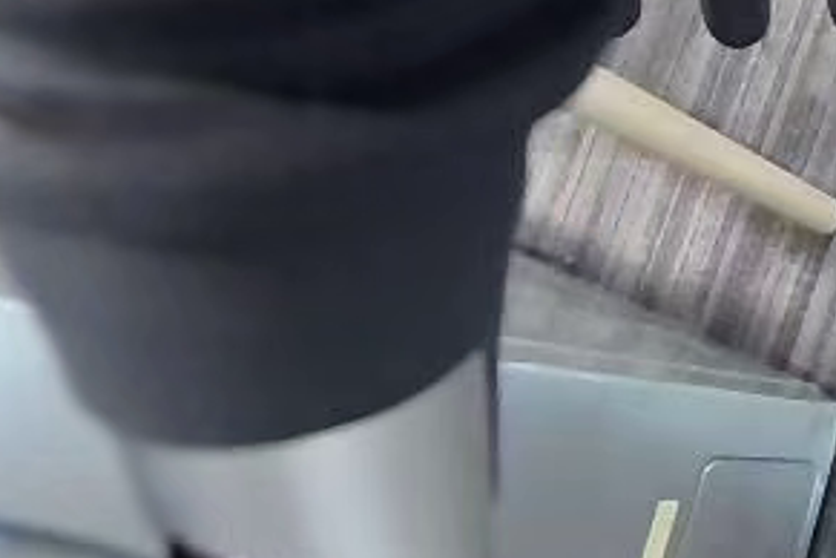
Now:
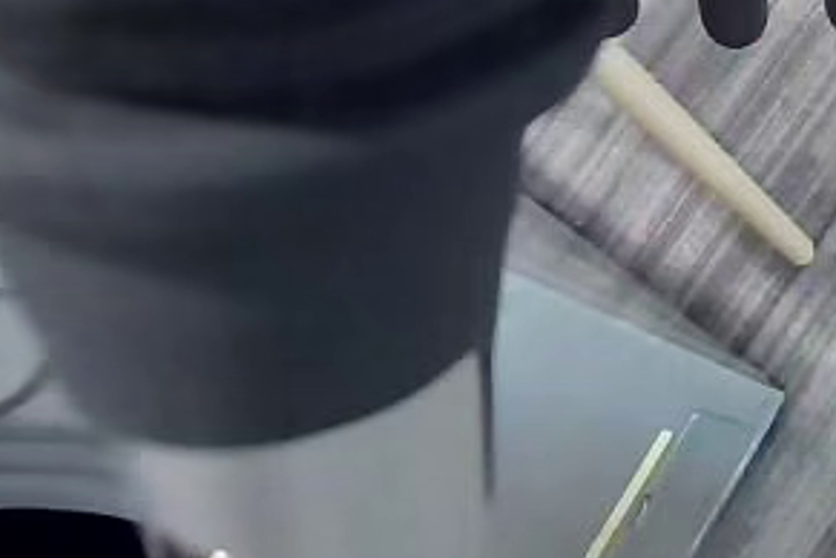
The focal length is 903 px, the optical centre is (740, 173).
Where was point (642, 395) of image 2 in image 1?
[596, 467]
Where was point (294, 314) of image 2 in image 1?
on the gripper
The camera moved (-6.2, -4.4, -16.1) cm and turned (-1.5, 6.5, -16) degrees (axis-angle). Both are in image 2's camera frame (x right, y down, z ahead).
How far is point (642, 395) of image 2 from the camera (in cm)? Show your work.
Match in image 1: (596, 467)
Lens distortion: small
Corrected for the turn = (596, 467) rotated by (1.5, -6.5, 16) degrees = (417, 383)
Shift in x = 417 − 642 = -225 px
Pixels from centre = 417 − 740 = -323 px
Depth = (focal length × move right − pixels from centre × move ahead) / shift = (903 × (-6.2) − (-323) × (-16.1)) / (-225) = (-5598.6 − 5200.3) / (-225) = -10798.9 / (-225) = 48.0 cm
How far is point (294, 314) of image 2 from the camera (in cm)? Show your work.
Match in image 1: it moves with the camera, so can't triangulate
Depth by eye ≈ 6.6 cm
